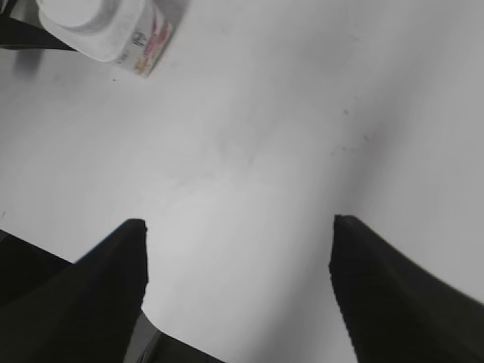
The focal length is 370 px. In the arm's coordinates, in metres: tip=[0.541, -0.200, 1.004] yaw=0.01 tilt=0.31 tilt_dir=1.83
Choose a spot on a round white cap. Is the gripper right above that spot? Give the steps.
Round white cap: pixel (68, 13)
Where the gripper would land: (254, 166)
Error right in the image: about -0.107 m
Error up in the image: about 0.102 m
Image right, in the arm's axes = (cos(yaw), sin(yaw)) = (cos(0.01), sin(0.01)) = (1.000, 0.010)
Image up, in the arm's axes = (-sin(yaw), cos(yaw)) = (-0.010, 1.000)
Move = error right * image right + error up * image up = -0.107 * (1.000, 0.010) + 0.102 * (-0.010, 1.000) = (-0.108, 0.101) m
Target = tip + move = (0.541, -0.200) + (-0.108, 0.101) = (0.433, -0.099) m
Distance to move = sqrt((-0.108)^2 + 0.101^2) = 0.148 m
Lined up (within 0.02 m)? 0.148 >= 0.02, so no
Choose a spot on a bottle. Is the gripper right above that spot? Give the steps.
Bottle: pixel (125, 33)
Where the gripper would land: (254, 166)
Error right in the image: about -0.080 m
Error up in the image: about 0.095 m
Image right, in the arm's axes = (cos(yaw), sin(yaw)) = (cos(0.01), sin(0.01)) = (1.000, 0.010)
Image up, in the arm's axes = (-sin(yaw), cos(yaw)) = (-0.010, 1.000)
Move = error right * image right + error up * image up = -0.080 * (1.000, 0.010) + 0.095 * (-0.010, 1.000) = (-0.081, 0.094) m
Target = tip + move = (0.541, -0.200) + (-0.081, 0.094) = (0.460, -0.106) m
Distance to move = sqrt((-0.081)^2 + 0.094^2) = 0.124 m
Lined up (within 0.02 m)? 0.124 >= 0.02, so no
